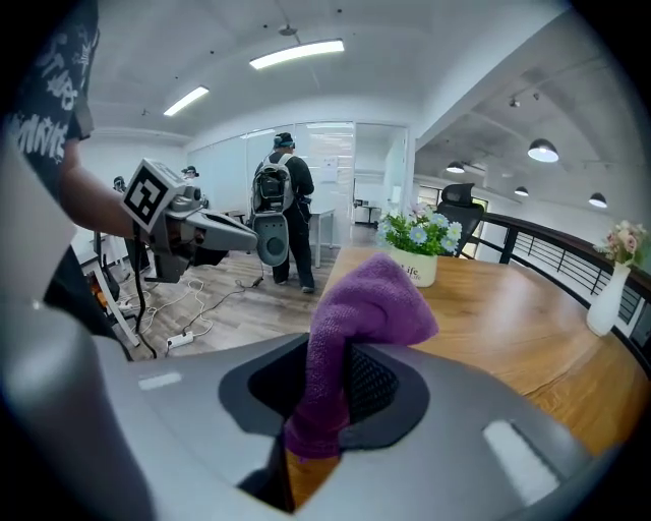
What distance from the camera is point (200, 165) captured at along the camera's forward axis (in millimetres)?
2837

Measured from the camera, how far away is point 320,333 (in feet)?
0.29

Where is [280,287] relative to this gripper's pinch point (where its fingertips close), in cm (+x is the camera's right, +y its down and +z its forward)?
(-53.0, 28.4, 158.2)

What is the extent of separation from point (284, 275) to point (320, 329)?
1.74 metres

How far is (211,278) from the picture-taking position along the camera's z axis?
1.75 meters

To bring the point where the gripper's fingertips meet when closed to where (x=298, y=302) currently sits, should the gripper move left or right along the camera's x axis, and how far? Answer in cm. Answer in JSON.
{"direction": "left", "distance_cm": 27.6}

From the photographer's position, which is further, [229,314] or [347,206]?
[347,206]

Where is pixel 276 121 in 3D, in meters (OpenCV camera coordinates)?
(-0.998, -2.665, 2.326)

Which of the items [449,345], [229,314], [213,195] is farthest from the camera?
[213,195]

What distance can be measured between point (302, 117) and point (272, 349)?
11.369 ft

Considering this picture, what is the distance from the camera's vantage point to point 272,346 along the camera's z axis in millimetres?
75

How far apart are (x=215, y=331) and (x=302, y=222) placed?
1249 millimetres

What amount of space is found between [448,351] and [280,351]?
238mm

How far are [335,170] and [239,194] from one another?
2119mm

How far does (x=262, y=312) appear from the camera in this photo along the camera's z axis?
51.04 inches

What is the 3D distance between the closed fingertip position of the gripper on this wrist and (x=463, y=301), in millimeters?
352

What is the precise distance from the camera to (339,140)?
235.3 centimetres

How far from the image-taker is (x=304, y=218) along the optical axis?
1.46 meters

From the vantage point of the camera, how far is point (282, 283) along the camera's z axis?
1.76 metres

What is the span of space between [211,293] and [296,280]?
1012mm

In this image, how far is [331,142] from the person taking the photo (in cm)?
238.6

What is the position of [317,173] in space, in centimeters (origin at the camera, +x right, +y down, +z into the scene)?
(-17.3, -155.2, 260.4)

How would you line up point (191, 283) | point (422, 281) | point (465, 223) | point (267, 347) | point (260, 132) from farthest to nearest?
point (260, 132) > point (191, 283) > point (465, 223) > point (422, 281) > point (267, 347)

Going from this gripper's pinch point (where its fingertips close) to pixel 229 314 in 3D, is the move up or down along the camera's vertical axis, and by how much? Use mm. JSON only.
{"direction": "down", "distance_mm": 473}

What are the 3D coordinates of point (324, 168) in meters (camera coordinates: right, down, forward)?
(-0.042, -1.631, 2.560)

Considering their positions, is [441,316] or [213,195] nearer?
[441,316]

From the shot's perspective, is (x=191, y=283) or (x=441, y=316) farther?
(x=191, y=283)
